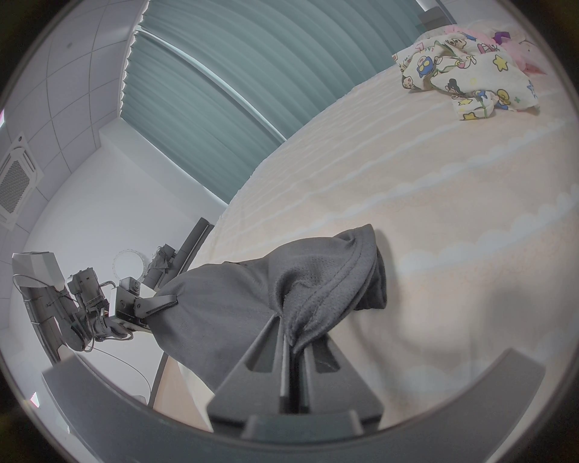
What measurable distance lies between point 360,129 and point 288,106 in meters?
1.320

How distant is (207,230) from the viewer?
218.5 cm

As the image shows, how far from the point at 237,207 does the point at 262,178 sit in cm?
19.0

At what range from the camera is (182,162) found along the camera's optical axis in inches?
79.29

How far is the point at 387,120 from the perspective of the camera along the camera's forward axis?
0.738ft

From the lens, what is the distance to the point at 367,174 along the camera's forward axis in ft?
0.611

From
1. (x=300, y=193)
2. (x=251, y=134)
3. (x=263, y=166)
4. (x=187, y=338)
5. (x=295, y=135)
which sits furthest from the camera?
(x=251, y=134)

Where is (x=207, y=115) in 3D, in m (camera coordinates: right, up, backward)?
(-0.904, 1.306, -1.374)

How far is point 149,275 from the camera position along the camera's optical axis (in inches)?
59.87

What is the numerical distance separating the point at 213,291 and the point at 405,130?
344 millimetres

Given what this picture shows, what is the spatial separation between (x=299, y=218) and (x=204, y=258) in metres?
0.548

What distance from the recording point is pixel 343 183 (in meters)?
0.214

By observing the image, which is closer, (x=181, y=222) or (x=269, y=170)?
(x=269, y=170)

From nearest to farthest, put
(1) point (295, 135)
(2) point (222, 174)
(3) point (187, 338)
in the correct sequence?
(3) point (187, 338) < (1) point (295, 135) < (2) point (222, 174)

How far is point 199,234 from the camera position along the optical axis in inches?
82.69

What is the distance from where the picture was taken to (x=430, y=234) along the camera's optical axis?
0.092 m

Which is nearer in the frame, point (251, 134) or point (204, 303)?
point (204, 303)

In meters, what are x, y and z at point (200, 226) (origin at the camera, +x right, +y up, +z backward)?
(-1.325, 0.084, -2.148)

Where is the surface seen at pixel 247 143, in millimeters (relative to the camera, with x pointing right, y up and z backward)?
(-469, 1010, -1597)

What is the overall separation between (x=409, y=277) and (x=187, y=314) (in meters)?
0.240

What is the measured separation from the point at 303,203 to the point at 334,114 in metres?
0.585

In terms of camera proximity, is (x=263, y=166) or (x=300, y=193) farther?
(x=263, y=166)

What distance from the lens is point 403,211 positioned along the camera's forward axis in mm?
120
